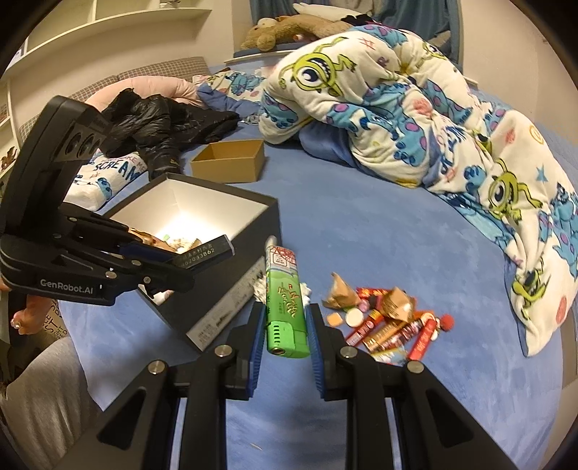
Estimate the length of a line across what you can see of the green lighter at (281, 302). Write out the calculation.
Real span ≈ 2.2 cm
Opposite edges: (265, 304), (302, 300)
Apparent span = √((302 − 265)² + (304 − 300)²) = 37 px
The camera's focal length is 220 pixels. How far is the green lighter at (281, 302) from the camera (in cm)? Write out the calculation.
Depth = focal length × real span / apparent span = 220 × 2.2 / 37 = 13.1 cm
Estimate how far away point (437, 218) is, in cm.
44.3
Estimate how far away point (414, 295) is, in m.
0.302
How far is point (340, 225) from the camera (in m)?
0.439
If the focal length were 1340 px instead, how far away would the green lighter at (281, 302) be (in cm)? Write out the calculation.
Depth = focal length × real span / apparent span = 1340 × 2.2 / 37 = 79.7 cm
